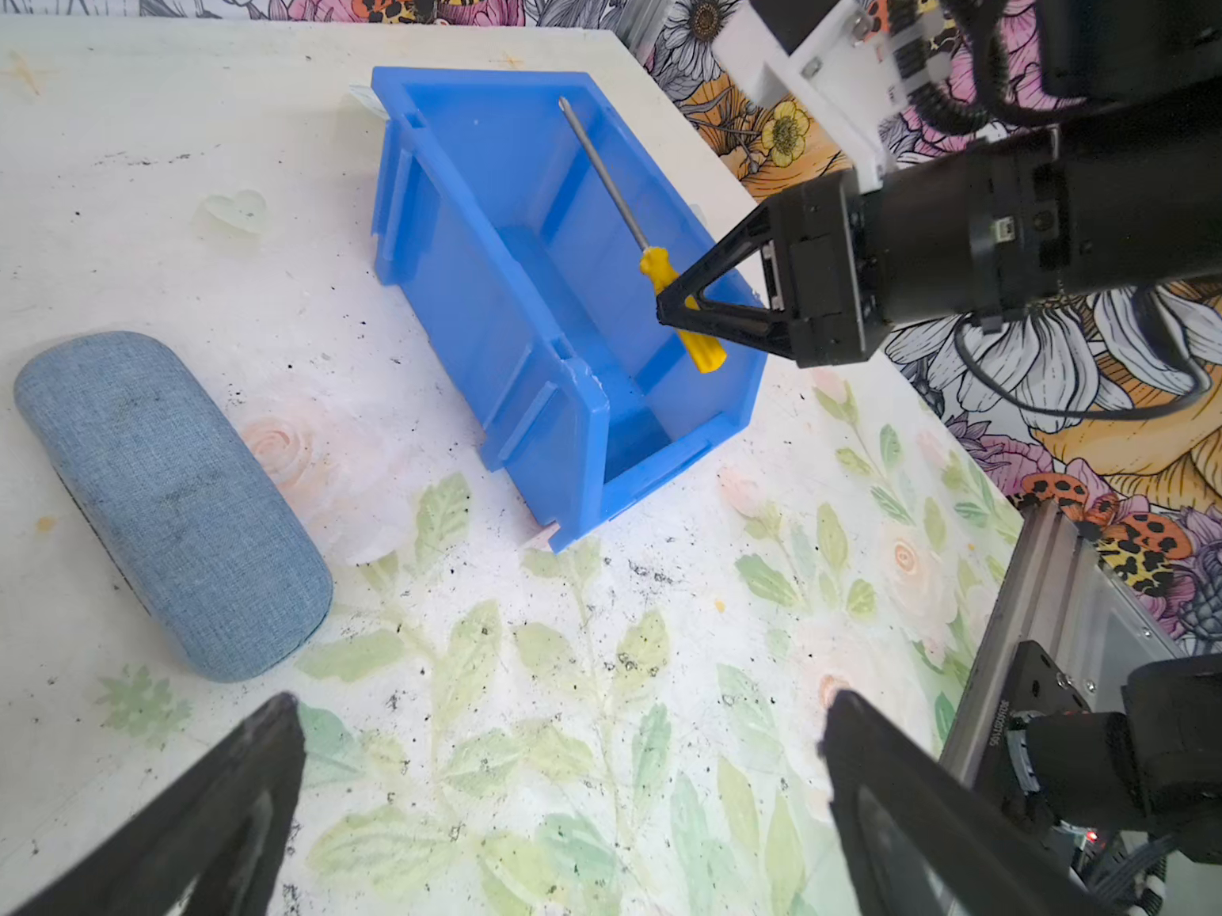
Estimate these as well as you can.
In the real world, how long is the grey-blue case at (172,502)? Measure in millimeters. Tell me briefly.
Somewhere around 158 millimetres.

